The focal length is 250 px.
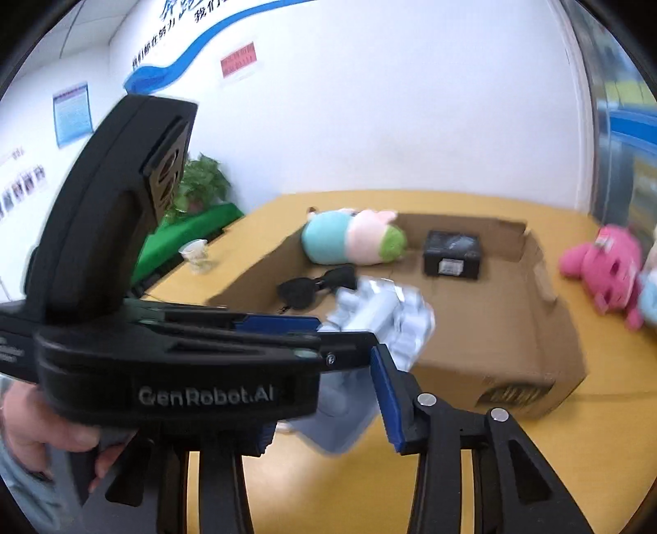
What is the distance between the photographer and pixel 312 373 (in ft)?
0.218

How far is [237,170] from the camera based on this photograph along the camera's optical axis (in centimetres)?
116.3

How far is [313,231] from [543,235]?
57.5 cm

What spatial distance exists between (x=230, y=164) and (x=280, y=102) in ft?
1.488

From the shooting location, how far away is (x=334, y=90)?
2.458 feet

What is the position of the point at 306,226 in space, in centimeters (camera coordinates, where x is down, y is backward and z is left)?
(-10.8, -46.4, 4.1)

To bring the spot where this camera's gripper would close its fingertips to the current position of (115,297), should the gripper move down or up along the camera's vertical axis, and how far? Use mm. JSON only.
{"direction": "up", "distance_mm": 32}

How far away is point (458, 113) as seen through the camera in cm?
62.4

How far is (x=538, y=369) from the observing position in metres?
0.216

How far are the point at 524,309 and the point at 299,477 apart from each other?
1.222ft

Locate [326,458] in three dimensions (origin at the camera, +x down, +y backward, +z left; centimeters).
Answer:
(17.2, -20.8, 0.3)

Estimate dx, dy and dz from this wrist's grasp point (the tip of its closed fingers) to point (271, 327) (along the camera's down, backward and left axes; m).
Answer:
(-0.011, -0.020, 0.036)

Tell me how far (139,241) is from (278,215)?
0.829 m

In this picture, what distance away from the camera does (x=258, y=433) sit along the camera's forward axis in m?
0.063

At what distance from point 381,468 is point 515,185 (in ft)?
3.091

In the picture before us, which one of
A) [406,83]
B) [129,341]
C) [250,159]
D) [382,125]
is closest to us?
[129,341]

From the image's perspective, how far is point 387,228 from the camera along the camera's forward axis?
16.40 inches

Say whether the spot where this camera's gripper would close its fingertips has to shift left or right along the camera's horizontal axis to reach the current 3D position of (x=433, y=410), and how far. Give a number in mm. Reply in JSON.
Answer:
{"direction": "right", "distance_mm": 34}

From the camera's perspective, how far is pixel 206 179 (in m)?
1.070

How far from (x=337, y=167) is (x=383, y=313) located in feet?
3.105

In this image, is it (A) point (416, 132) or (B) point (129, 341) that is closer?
(B) point (129, 341)

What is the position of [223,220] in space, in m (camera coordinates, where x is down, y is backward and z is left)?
(-0.348, -1.260, 0.576)

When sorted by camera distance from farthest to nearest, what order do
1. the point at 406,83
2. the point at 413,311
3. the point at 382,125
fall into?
the point at 382,125 → the point at 406,83 → the point at 413,311

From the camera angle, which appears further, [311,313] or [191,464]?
[311,313]

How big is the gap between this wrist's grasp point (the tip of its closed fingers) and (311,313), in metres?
0.258

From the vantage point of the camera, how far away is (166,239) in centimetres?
102.2

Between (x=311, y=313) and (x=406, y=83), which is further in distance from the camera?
(x=406, y=83)
